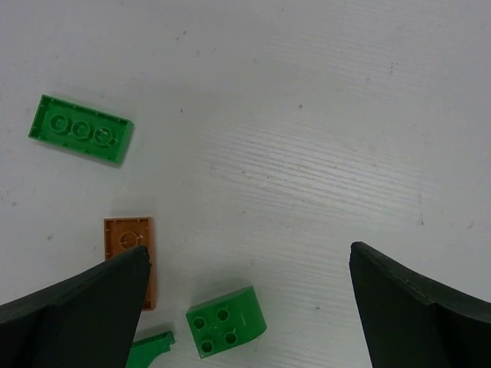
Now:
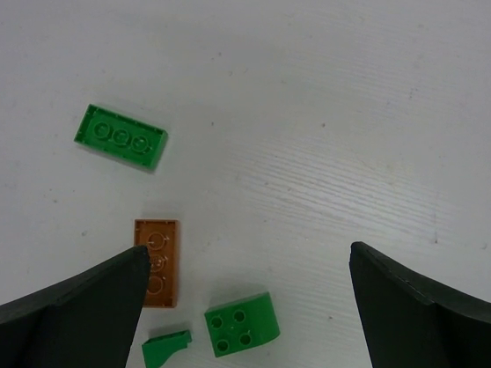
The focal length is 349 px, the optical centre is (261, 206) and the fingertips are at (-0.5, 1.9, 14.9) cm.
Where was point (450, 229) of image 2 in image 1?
[436, 209]
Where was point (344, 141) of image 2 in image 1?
[323, 122]
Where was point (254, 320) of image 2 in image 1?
[239, 317]
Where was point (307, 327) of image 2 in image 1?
[294, 320]
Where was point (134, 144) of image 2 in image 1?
[97, 137]
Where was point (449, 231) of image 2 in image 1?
[435, 211]
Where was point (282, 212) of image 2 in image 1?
[261, 202]
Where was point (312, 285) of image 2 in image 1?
[297, 276]
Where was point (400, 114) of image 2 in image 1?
[381, 91]
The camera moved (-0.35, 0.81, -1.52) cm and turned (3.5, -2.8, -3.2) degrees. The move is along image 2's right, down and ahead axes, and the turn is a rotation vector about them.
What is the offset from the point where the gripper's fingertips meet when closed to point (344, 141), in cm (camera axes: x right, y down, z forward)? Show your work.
Same point in image 1: (323, 122)
Lens distortion: small
Corrected for the turn = (323, 122) rotated by (-3.5, 2.8, 3.2) degrees = (344, 148)
Parallax in y = 148 - 141 = 7 px, too small to triangulate
Estimated depth ≈ 27.2 cm
Right of the camera = (x - centre x) * depth / focal length = (344 - 261) * 27.2 / 349 = 6.5 cm
Down from the camera = (y - centre y) * depth / focal length = (141 - 206) * 27.2 / 349 = -5.1 cm
Offset = (right, down, depth) - fingertips = (6.5, -5.1, 27.2) - (-0.5, 1.9, 14.9) = (7.0, -7.0, 12.3) cm
Between the fingers? no
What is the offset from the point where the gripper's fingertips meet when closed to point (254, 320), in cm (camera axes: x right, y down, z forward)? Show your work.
Same point in image 1: (239, 317)
Lens distortion: small
Corrected for the turn = (239, 317) rotated by (-3.5, 2.8, 3.2) degrees = (249, 340)
Parallax in y = 340 - 320 = 20 px
Pixels from centre = 340 - 206 = 134 px
Depth = (focal length * move down - pixels from centre * move ahead) / parallax = (349 * 0.81 - 134 * (-1.52)) / 20 = (282.69 - (-203.68)) / 20 = 486.37 / 20 = 24.3 cm
Right of the camera = (x - centre x) * depth / focal length = (254 - 261) * 24.3 / 349 = -0.5 cm
Down from the camera = (y - centre y) * depth / focal length = (320 - 206) * 24.3 / 349 = 7.9 cm
Offset = (right, down, depth) - fingertips = (-0.5, 7.9, 24.3) - (-0.5, 1.9, 14.9) = (0.0, 6.0, 9.4) cm
Between the fingers? no
